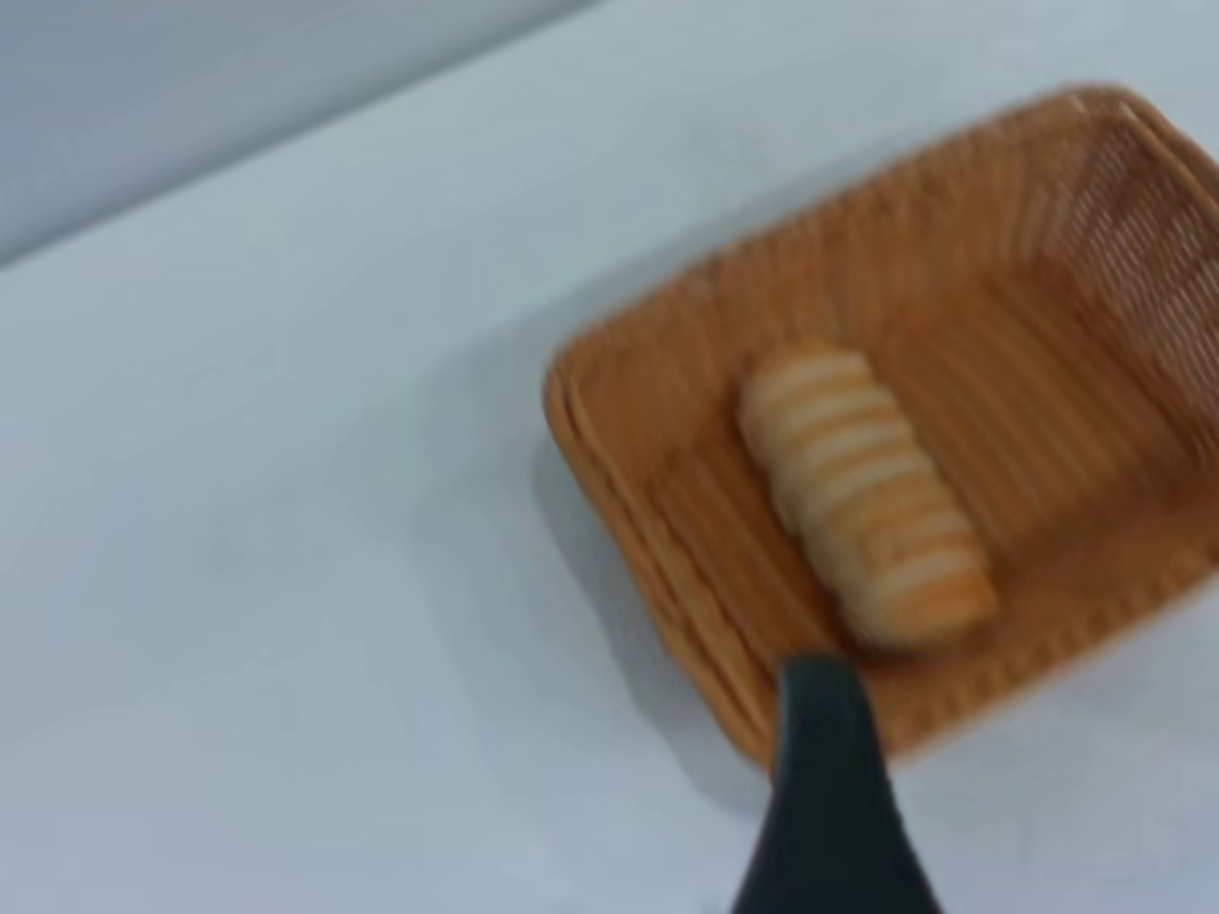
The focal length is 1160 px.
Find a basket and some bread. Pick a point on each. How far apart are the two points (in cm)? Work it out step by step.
Basket: at (631, 499), depth ≈ 42.0 cm
Bread: at (865, 496), depth ≈ 46.1 cm
Difference in the image plane ≈ 9.3 cm
Depth difference = 46.1 - 42.0 = 4.1 cm
Total distance = √(difference in the image plane² + depth difference²) = √(9.3² + 4.1²) = 10.2 cm
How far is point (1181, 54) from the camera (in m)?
0.631
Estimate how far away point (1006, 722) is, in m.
0.482
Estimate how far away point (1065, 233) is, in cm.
55.3
